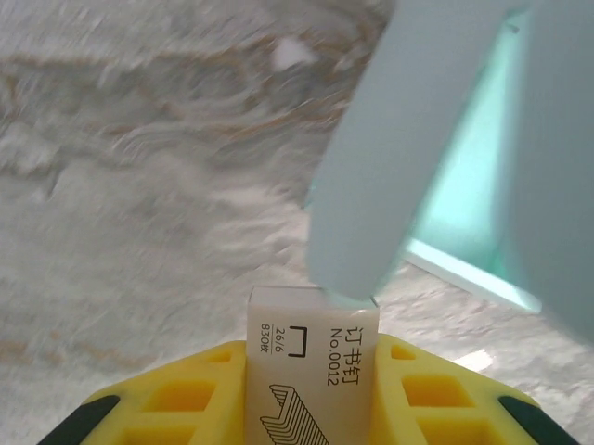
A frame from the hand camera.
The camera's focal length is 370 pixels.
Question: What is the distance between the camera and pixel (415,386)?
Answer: 7.0 centimeters

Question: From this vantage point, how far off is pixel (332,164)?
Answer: 18.2 centimeters

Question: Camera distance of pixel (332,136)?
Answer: 18.5 centimeters

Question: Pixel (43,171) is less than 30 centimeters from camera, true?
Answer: yes

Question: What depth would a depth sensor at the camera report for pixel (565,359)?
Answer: 18.7 centimeters

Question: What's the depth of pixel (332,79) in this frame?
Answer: 18.9 centimeters

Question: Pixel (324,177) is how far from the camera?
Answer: 18.1 centimeters

